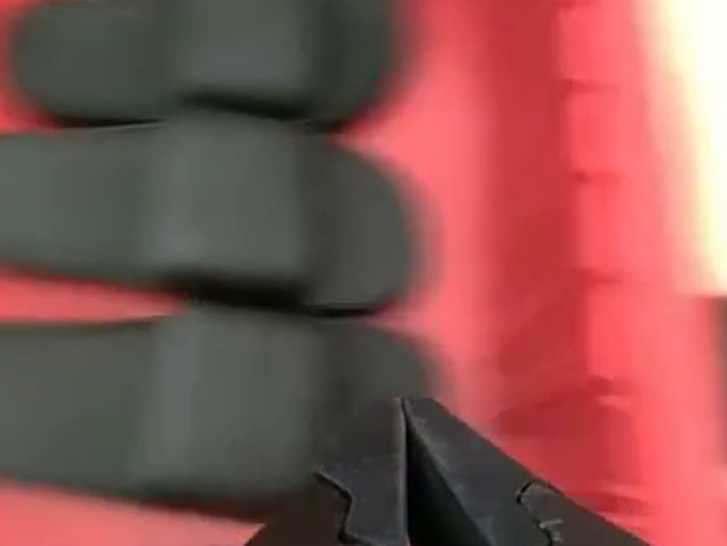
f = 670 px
Could you estimate how far the point at <81, 324> is from the camera?
Answer:
Roughly 36.9 cm
the camera and the point at <312, 89> more than 30 cm apart? (Y/N)
Answer:
Y
What distance is the point at <112, 526> from the camera at?
Answer:
Roughly 34.4 cm
Give me the range from the camera to the point at <68, 503>.
Answer:
Roughly 34.8 cm
